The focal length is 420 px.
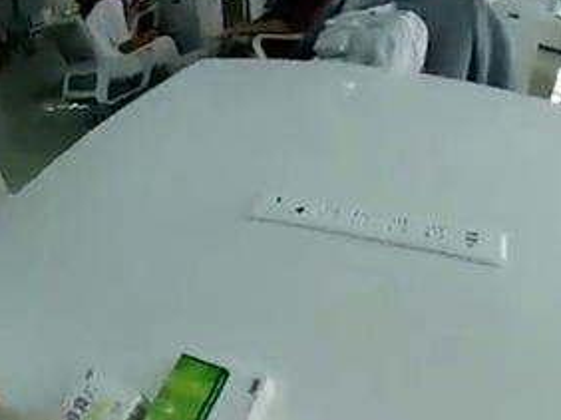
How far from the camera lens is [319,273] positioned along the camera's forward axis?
0.414m

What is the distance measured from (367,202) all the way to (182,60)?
7.670 feet

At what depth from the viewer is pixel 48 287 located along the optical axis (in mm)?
442

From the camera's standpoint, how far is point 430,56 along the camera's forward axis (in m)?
1.095

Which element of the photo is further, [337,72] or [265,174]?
[337,72]

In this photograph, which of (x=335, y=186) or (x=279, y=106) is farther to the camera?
(x=279, y=106)

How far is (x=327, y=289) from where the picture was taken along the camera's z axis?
1.296 feet

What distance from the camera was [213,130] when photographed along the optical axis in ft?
2.323

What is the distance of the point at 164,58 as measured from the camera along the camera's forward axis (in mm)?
2403

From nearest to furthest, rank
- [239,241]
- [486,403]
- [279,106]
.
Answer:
[486,403] → [239,241] → [279,106]

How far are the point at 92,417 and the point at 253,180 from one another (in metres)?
0.363

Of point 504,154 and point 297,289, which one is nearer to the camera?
point 297,289

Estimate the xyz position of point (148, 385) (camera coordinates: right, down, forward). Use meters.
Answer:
(-0.118, 0.142, 0.327)

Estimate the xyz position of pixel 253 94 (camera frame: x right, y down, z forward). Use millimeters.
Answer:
(-59, -233, 831)

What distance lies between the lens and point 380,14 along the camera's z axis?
1.076m

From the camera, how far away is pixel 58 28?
6.814 ft

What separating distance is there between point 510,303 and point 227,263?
29.0 cm

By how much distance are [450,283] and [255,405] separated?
8.93 inches

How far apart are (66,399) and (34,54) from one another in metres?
5.319

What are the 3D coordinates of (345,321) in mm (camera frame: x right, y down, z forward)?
(57, 99, 362)

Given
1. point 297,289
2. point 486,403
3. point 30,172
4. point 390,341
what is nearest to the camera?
point 486,403

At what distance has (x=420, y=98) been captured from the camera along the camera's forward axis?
776 millimetres

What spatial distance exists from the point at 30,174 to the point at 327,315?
9.290 ft
